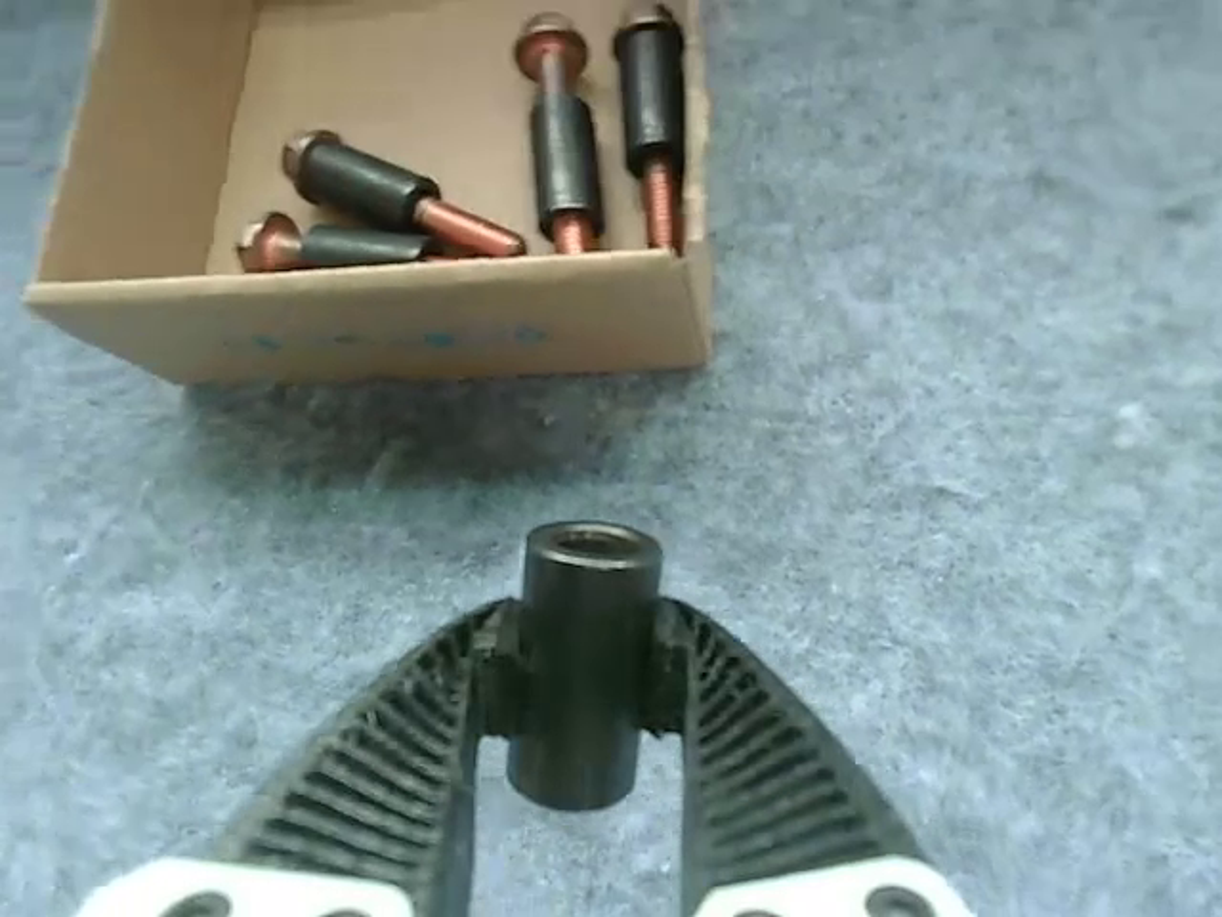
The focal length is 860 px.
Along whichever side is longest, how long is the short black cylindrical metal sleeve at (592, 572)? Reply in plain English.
About 39 mm.

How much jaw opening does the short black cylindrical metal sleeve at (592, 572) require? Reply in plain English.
About 16 mm across.

